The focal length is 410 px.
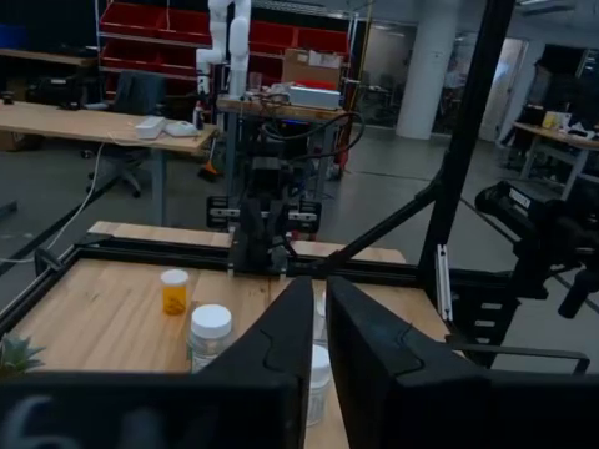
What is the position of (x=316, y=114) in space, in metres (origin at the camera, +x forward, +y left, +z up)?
(2.376, -0.096, 0.645)

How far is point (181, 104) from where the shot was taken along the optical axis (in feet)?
10.46

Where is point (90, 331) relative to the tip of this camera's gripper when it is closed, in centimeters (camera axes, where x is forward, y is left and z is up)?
(50.3, 33.1, -14.5)

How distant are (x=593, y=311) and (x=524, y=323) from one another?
0.66 m

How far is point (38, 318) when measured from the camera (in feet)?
2.04

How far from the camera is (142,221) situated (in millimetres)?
3024

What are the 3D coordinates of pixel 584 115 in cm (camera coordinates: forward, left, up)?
(474.2, -330.1, 126.4)

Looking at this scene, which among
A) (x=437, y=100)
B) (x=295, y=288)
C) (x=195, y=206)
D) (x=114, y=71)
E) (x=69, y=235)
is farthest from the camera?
(x=437, y=100)

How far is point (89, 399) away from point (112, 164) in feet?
13.14

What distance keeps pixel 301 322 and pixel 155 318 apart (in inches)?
25.55

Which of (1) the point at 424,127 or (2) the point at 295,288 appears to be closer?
(2) the point at 295,288

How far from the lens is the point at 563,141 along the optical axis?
4.43 meters

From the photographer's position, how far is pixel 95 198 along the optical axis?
327.1cm

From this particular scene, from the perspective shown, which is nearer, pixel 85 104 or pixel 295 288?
pixel 295 288

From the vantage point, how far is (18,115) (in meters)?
2.25

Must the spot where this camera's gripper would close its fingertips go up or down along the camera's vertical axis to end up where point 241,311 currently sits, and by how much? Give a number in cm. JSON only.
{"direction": "down", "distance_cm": 13.5}

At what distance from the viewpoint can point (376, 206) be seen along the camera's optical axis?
3882mm

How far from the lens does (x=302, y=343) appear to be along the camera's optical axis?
6.8 centimetres

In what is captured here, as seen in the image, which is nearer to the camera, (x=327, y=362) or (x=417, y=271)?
(x=327, y=362)

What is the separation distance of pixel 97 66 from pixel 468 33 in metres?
4.44

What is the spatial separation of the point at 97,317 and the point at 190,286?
17.5 cm

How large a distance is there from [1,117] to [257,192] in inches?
88.44

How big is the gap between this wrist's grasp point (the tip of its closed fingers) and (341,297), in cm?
1.7

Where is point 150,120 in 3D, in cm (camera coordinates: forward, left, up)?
(230.8, 86.2, 60.1)

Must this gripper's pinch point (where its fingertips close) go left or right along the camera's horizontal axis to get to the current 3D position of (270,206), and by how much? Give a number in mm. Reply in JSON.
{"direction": "left", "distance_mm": 55}

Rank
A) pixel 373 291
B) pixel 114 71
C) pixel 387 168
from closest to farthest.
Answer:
pixel 373 291
pixel 114 71
pixel 387 168

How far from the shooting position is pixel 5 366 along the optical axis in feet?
1.34
